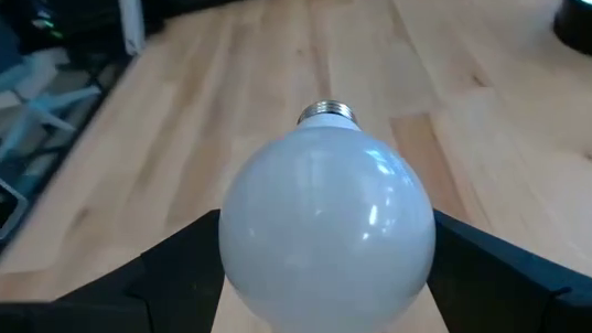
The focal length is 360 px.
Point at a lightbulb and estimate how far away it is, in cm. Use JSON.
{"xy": [326, 228], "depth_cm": 8.0}
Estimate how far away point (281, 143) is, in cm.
9.3
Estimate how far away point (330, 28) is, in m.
0.428
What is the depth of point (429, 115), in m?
0.280
